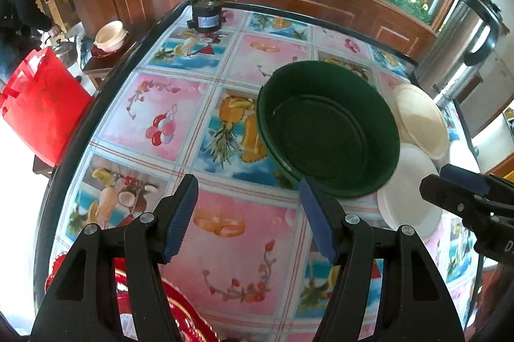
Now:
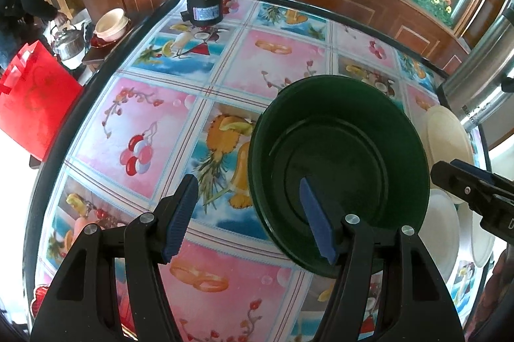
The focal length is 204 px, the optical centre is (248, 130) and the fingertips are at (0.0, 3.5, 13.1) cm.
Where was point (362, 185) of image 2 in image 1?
[346, 147]
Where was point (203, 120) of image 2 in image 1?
[215, 100]
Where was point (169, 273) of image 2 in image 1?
[193, 224]
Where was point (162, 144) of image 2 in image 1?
[182, 120]
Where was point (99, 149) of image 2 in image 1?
[125, 129]
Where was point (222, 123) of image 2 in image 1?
[230, 102]
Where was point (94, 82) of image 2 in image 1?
[115, 78]
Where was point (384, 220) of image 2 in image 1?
[366, 174]
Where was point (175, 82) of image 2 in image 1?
[188, 75]
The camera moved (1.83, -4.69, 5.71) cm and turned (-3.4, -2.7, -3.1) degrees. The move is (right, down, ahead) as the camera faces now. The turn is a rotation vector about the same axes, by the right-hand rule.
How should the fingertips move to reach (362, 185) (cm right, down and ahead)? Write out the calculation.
Match in image 1: (346, 147)
Lens distortion: too large to triangulate
Depth: about 18.8 cm
Right of the camera: about 12.3 cm
Down from the camera: about 5.8 cm
Offset = (right, down, depth) - fingertips = (12.3, 5.8, 18.8) - (0.0, 3.5, 13.1) = (12.3, 2.3, 5.7) cm
If I closed now, would that point be between the fingertips? no
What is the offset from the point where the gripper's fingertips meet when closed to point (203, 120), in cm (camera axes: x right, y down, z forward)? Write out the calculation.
Match in image 1: (215, 100)
Lens distortion: small
Without the rotation = (215, 100) rotated by (3.4, 2.7, 3.1) degrees = (226, 86)
Shift in y = 86 - 120 = -34 px
Pixels from centre = 86 - 130 = -44 px
Depth = (focal length * move down - pixels from centre * move ahead) / shift = (204 * (-4.69) - (-44) * 5.71) / (-34) = (-956.76 - (-251.24)) / (-34) = -705.52 / (-34) = 20.8 cm
Right of the camera = (x - centre x) * depth / focal length = (203 - 248) * 20.8 / 204 = -4.6 cm
Down from the camera = (y - centre y) * depth / focal length = (120 - 130) * 20.8 / 204 = -1.0 cm
Offset = (right, down, depth) - fingertips = (-4.6, -1.0, 20.8) - (0.0, 3.5, 13.1) = (-4.6, -4.5, 7.7) cm
If I closed now, would that point be between the fingertips? no
